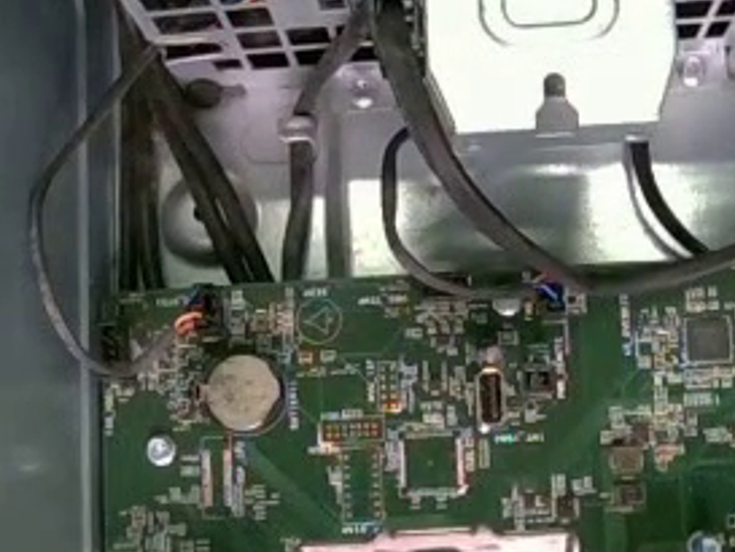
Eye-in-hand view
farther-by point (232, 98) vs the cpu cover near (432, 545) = 2.0 in
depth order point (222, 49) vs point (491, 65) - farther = point (222, 49)
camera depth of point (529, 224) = 11.9 in
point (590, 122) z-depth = 8.2 in
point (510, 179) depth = 12.0 in
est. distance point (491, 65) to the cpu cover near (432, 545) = 4.9 in
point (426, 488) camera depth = 10.9 in
